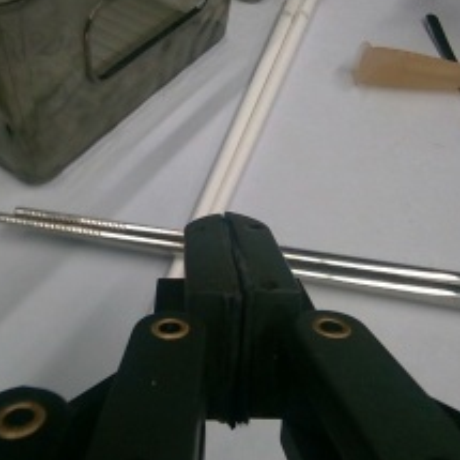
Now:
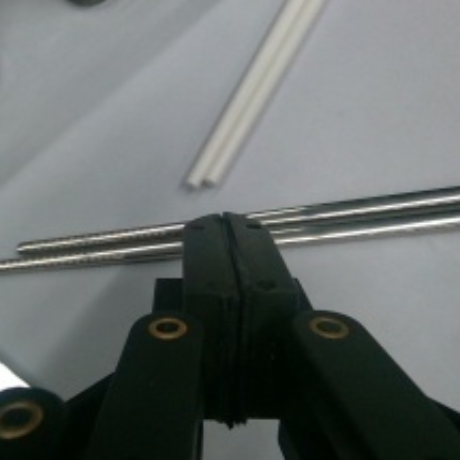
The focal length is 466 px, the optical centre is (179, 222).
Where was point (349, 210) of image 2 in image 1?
hidden
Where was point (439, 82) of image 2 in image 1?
[337, 237]
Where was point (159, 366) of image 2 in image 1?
on the gripper
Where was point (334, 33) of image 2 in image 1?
[249, 200]
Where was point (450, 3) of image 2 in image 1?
[336, 172]
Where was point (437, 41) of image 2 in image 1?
[331, 203]
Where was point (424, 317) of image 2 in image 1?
hidden
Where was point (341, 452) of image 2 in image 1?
on the gripper
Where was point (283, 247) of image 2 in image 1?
hidden
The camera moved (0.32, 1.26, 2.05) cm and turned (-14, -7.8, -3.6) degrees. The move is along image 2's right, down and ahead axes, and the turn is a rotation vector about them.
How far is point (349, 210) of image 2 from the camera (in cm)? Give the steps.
In image 1: hidden, so can't triangulate
Depth by eye ≈ 13.4 cm
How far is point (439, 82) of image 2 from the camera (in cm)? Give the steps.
In image 1: (337, 237)
Lens distortion: small
Corrected for the turn = (337, 237) rotated by (14, 7.8, 3.6) degrees = (418, 132)
Shift in y = 132 - 82 = 50 px
Pixels from centre = 132 - 222 = -90 px
Depth = (focal length · move down - pixels from centre · move ahead) / shift = (466 · 1.26 - (-90) · 2.05) / 50 = (587.16 - (-184.5)) / 50 = 771.66 / 50 = 15.4 cm
